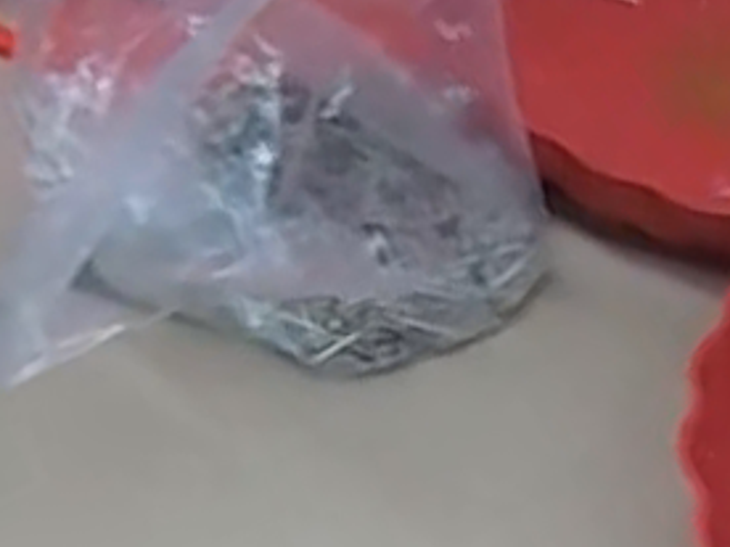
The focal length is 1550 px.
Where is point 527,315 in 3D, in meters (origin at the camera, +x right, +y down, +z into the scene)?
(0.052, 0.014, 0.501)

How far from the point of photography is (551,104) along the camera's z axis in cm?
56.3

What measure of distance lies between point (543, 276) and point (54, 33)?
6.95 inches

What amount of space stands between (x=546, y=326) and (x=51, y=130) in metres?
0.171

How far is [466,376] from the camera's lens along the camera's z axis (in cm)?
48.5

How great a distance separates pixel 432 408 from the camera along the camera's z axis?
1.564 feet

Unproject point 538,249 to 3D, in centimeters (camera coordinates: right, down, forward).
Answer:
(5.7, -0.8, 51.1)

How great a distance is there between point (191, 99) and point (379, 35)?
61 millimetres

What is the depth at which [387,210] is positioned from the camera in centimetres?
52.4

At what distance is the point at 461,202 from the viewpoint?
52.1 cm

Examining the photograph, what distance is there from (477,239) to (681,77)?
131 millimetres

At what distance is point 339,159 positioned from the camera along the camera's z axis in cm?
53.2

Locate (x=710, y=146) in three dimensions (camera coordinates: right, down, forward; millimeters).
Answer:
(127, -47, 565)

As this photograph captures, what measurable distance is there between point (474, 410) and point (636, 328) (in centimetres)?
6.0

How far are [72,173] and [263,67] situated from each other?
61mm

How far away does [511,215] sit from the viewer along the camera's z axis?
0.515 meters

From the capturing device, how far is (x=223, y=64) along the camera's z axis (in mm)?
404

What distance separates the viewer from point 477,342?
493 millimetres
